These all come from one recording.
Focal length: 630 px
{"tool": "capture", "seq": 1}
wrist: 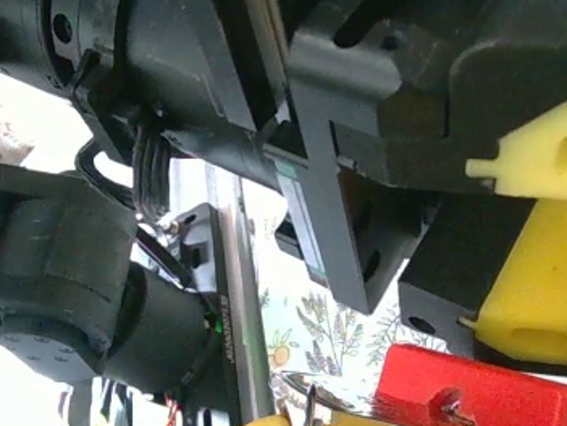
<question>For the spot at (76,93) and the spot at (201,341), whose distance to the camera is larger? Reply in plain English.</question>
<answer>Between the spot at (76,93) and the spot at (201,341), the object deeper in the scene is the spot at (201,341).</answer>
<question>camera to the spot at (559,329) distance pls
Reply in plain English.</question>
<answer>The depth of the spot at (559,329) is 10.2 centimetres.</answer>
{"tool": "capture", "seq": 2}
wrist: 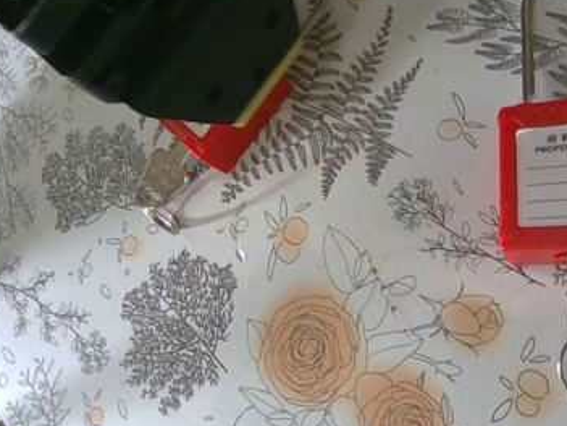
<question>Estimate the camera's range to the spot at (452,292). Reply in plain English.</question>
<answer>The spot at (452,292) lies at roughly 20.2 centimetres from the camera.</answer>
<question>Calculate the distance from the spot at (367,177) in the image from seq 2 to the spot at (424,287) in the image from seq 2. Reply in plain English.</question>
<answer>The distance separating the spot at (367,177) in the image from seq 2 and the spot at (424,287) in the image from seq 2 is roughly 4.6 centimetres.</answer>
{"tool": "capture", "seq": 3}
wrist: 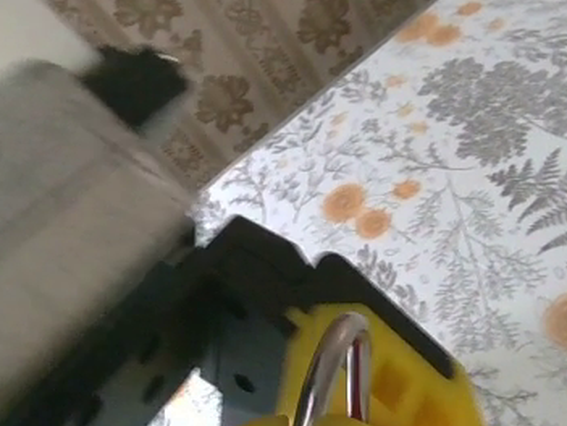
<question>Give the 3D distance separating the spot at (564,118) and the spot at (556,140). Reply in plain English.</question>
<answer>Measured point to point, the spot at (564,118) and the spot at (556,140) are 2.1 centimetres apart.</answer>
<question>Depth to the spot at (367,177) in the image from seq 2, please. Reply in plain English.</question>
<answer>The z-distance from the camera to the spot at (367,177) in the image from seq 2 is 22.9 centimetres.</answer>
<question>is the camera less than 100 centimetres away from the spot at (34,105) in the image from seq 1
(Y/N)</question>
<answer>Y</answer>
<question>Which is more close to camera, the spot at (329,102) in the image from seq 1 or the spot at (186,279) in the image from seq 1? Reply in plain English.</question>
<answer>Comparing the spot at (329,102) in the image from seq 1 with the spot at (186,279) in the image from seq 1, the nearer to the camera is the spot at (329,102) in the image from seq 1.</answer>
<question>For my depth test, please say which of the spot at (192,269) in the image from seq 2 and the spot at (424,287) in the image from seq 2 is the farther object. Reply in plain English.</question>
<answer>Measured from the camera, the farther of the spot at (192,269) in the image from seq 2 and the spot at (424,287) in the image from seq 2 is the spot at (192,269) in the image from seq 2.</answer>
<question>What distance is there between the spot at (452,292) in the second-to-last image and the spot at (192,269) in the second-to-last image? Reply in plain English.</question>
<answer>The vector from the spot at (452,292) in the second-to-last image to the spot at (192,269) in the second-to-last image has a length of 10.6 centimetres.</answer>
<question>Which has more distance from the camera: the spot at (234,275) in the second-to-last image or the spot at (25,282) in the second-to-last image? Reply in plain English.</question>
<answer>Looking at the spot at (25,282) in the second-to-last image and the spot at (234,275) in the second-to-last image, the one further back is the spot at (25,282) in the second-to-last image.</answer>
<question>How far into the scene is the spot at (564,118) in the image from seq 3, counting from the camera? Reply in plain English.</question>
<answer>The image puts the spot at (564,118) in the image from seq 3 at a depth of 46.8 centimetres.</answer>
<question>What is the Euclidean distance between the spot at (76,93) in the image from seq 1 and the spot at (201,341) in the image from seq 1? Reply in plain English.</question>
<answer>The Euclidean distance from the spot at (76,93) in the image from seq 1 to the spot at (201,341) in the image from seq 1 measures 24.8 centimetres.</answer>
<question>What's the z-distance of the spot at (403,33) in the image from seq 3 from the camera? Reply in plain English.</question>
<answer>The spot at (403,33) in the image from seq 3 sits 63.9 centimetres from the camera.</answer>
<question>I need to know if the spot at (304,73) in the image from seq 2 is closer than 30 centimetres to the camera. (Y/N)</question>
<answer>Y</answer>
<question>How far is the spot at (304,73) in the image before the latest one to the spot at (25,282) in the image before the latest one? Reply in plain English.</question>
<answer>Straight-line distance, the spot at (304,73) in the image before the latest one to the spot at (25,282) in the image before the latest one: 16.7 centimetres.</answer>
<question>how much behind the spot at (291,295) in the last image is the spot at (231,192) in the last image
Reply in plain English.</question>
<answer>The depth gap between the spot at (291,295) in the last image and the farther spot at (231,192) in the last image is 48.8 centimetres.</answer>
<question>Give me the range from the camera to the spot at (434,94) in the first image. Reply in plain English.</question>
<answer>Measured from the camera, the spot at (434,94) in the first image is 6.7 centimetres away.</answer>
